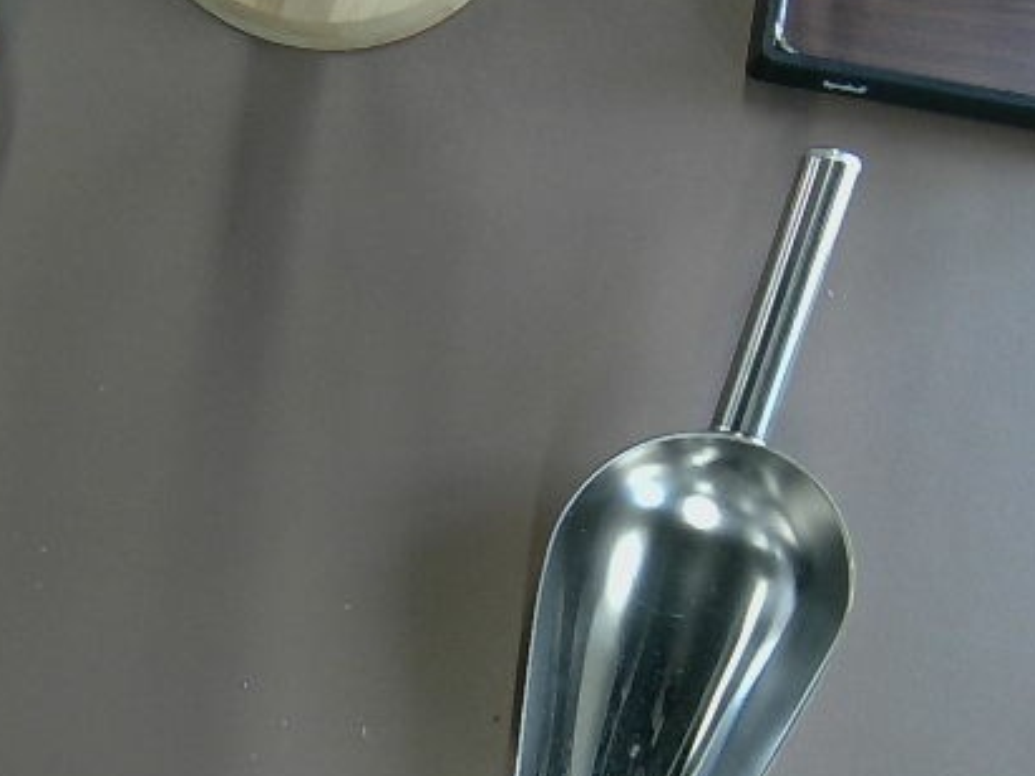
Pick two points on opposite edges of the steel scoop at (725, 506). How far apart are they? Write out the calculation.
Physical span ≈ 8.0 cm
Opposite edges: (616, 458), (850, 562)
Apparent span = √((850 - 616)² + (562 - 458)²) = 256 px
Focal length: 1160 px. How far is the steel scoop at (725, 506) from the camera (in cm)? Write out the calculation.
Distance from the camera = focal length · physical span / apparent span = 1160 · 8.0 / 256 = 36.2 cm
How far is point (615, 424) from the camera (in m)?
0.409
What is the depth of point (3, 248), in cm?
40.6
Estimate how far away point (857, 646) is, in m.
0.406
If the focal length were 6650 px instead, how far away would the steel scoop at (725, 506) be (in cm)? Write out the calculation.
Distance from the camera = focal length · physical span / apparent span = 6650 · 8.0 / 256 = 207.8 cm
